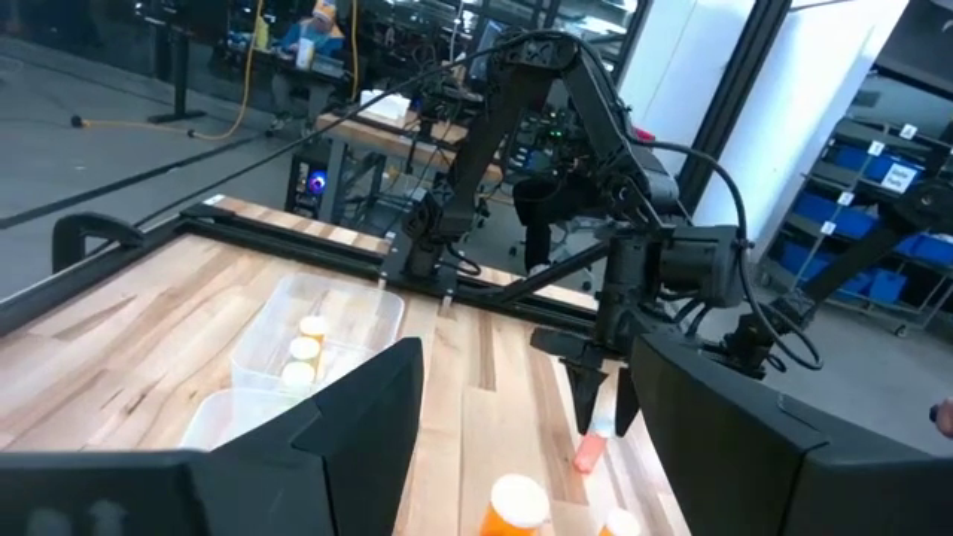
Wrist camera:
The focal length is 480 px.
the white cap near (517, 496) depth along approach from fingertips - 0.20 meters
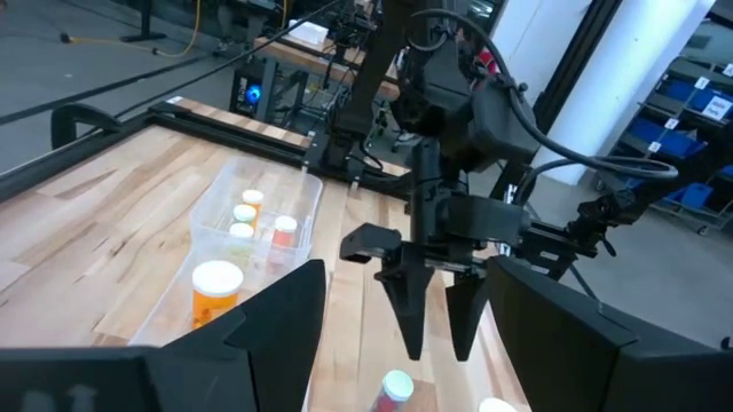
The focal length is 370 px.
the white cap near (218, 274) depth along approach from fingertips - 0.22 meters
